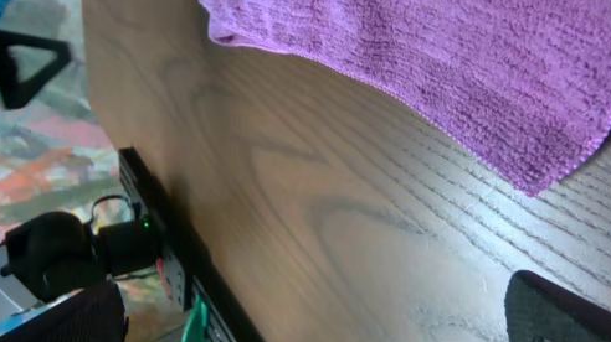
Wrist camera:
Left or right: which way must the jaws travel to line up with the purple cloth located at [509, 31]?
Right.

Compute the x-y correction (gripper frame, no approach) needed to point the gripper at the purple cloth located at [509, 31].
0.069 meters to the right and 0.054 meters up.

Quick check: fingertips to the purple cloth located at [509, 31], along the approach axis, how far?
0.071 meters.

